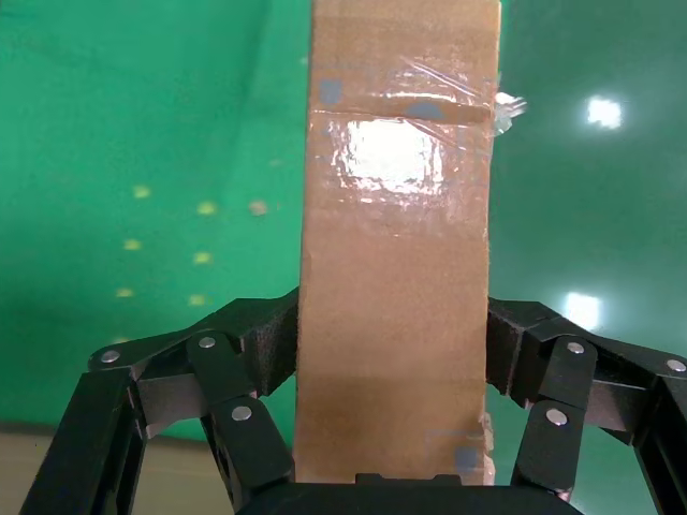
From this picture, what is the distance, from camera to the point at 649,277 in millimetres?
673

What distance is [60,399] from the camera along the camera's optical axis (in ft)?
1.56

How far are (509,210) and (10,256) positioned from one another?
0.59 m

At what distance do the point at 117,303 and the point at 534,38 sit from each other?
649 mm

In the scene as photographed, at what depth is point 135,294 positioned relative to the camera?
505 mm

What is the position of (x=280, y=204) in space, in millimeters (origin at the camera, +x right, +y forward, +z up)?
(-74, 556, 62)

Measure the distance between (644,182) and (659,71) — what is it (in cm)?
18.8

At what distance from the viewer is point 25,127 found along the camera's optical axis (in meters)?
0.50

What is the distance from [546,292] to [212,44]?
0.53 metres

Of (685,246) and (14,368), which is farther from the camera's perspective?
(685,246)

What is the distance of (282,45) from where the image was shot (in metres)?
0.58

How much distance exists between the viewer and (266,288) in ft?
1.77

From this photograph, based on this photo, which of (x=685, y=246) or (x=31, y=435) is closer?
(x=31, y=435)

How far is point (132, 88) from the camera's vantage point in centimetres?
53.0

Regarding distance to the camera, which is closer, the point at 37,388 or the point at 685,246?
the point at 37,388

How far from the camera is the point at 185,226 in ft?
1.73

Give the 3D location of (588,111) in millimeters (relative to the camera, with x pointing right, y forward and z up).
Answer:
(359, 673, 214)

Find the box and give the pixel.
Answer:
(396, 248)
